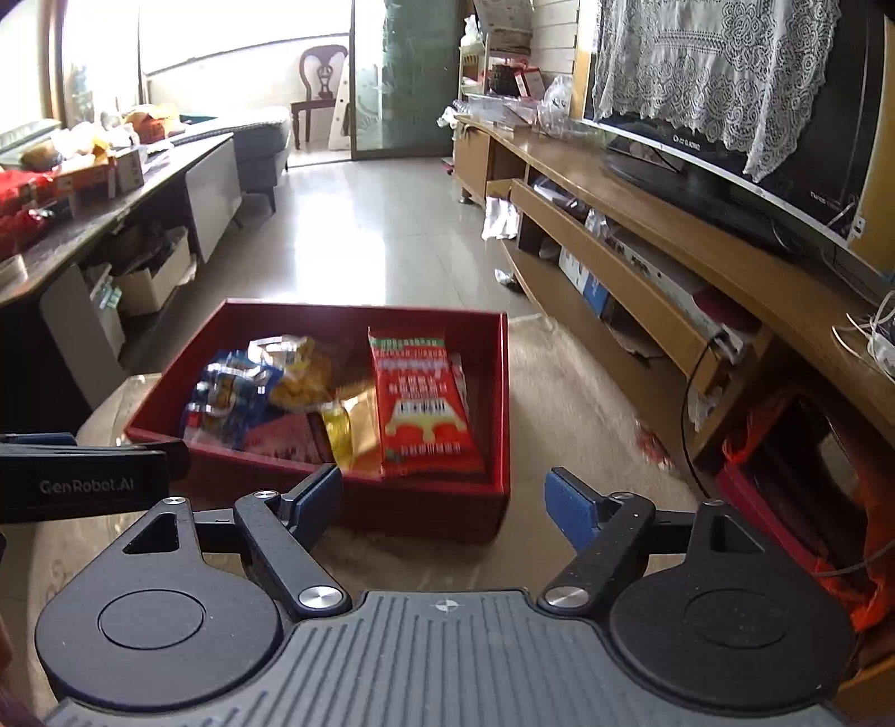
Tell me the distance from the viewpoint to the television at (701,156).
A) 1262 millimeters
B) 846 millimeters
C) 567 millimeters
C) 567 millimeters
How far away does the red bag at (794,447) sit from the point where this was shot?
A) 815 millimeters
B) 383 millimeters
B) 383 millimeters
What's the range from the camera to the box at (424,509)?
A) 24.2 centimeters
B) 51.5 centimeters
A) 24.2 centimeters
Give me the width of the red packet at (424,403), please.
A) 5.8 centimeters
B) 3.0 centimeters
A) 5.8 centimeters
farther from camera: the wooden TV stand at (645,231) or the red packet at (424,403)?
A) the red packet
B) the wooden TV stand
B) the wooden TV stand
